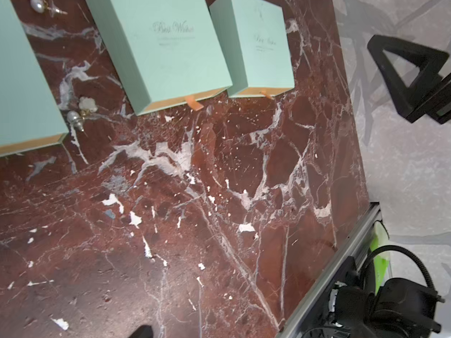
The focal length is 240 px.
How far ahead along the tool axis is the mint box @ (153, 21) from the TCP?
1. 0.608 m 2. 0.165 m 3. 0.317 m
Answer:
2. 0.165 m
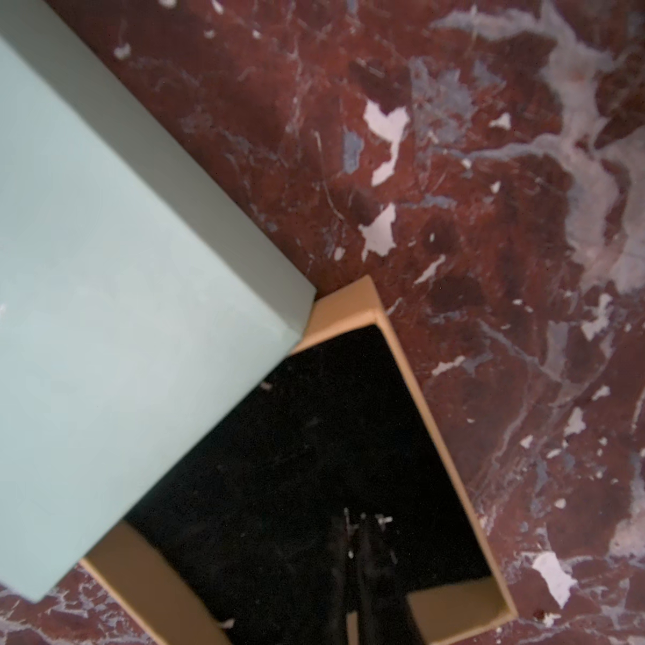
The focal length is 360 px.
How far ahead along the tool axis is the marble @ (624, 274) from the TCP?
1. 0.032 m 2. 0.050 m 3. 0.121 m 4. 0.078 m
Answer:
1. 0.032 m
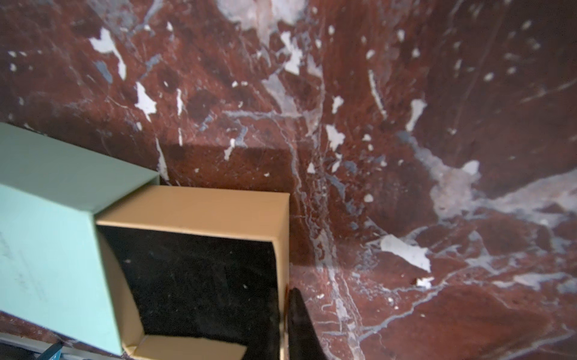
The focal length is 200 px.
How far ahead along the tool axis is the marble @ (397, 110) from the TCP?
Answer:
0.013 m.
